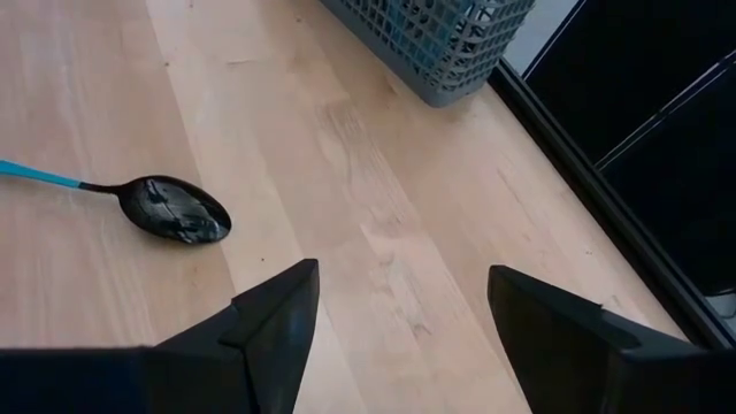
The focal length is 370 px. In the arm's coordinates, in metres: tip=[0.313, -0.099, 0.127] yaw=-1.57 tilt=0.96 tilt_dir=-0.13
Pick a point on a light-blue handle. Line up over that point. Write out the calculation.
Light-blue handle: pixel (12, 168)
Going straight down, the gripper lands at: (346, 364)
Offset right in the image ≈ -0.209 m
Offset up in the image ≈ 0.098 m
Image right, in the arm's axes = (cos(yaw), sin(yaw)) = (cos(-1.57), sin(-1.57)) = (0.001, -1.000)
Image up, in the arm's axes = (-sin(yaw), cos(yaw)) = (1.000, 0.001)
Move = offset right * image right + offset up * image up = -0.209 * (0.001, -1.000) + 0.098 * (1.000, 0.001) = (0.098, 0.209) m
New position = tip + move = (0.313, -0.099) + (0.098, 0.209) = (0.411, 0.110) m
Distance to move = sqrt(0.098^2 + 0.209^2) = 0.231 m
Lined up before the move (within 0.02 m)? 0.231 >= 0.02, so no
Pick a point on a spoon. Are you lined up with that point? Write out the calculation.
Spoon: pixel (169, 207)
Going straight down, the gripper lands at: (346, 364)
Offset right in the image ≈ -0.115 m
Offset up in the image ≈ 0.082 m
Image right, in the arm's axes = (cos(yaw), sin(yaw)) = (cos(-1.57), sin(-1.57)) = (0.001, -1.000)
Image up, in the arm's axes = (-sin(yaw), cos(yaw)) = (1.000, 0.001)
Move = offset right * image right + offset up * image up = -0.115 * (0.001, -1.000) + 0.082 * (1.000, 0.001) = (0.082, 0.115) m
New position = tip + move = (0.313, -0.099) + (0.082, 0.115) = (0.395, 0.016) m
Distance to move = sqrt(0.082^2 + 0.115^2) = 0.141 m
Lined up (within 0.02 m)? 0.141 >= 0.02, so no
